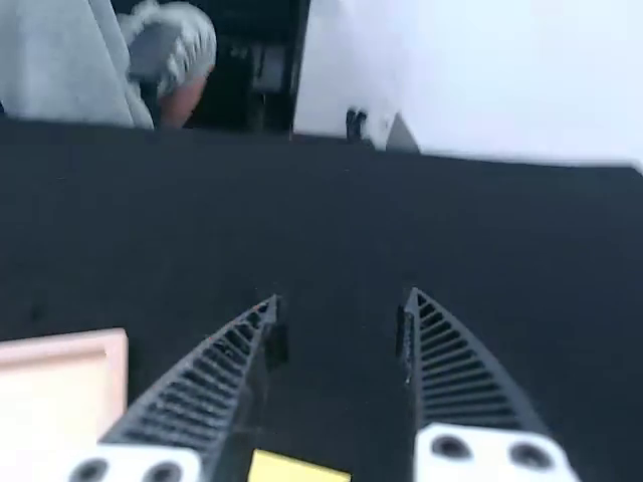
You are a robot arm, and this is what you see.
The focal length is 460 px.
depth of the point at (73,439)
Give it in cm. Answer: Around 21.5 cm
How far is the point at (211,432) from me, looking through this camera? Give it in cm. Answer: Around 8.4 cm
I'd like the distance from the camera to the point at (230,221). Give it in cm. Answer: Around 37.0 cm
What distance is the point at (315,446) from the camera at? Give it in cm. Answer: Around 24.7 cm
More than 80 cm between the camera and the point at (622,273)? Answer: No
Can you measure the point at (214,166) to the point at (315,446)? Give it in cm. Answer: Around 26.9 cm
